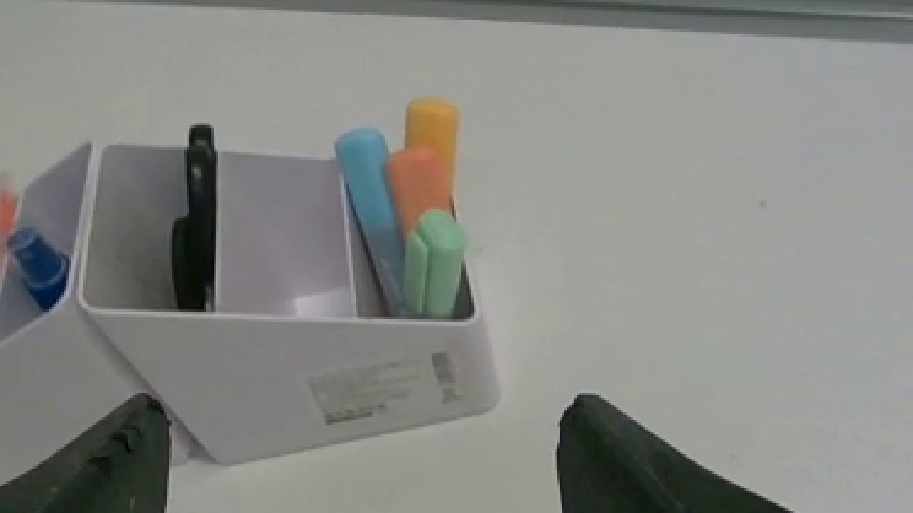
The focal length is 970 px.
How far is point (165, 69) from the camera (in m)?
0.673
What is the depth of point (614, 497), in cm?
11.5
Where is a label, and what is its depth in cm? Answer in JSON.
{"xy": [408, 386], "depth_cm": 42.3}
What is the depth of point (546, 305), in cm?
47.6
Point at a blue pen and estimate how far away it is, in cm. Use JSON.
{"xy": [359, 150], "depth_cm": 42.1}
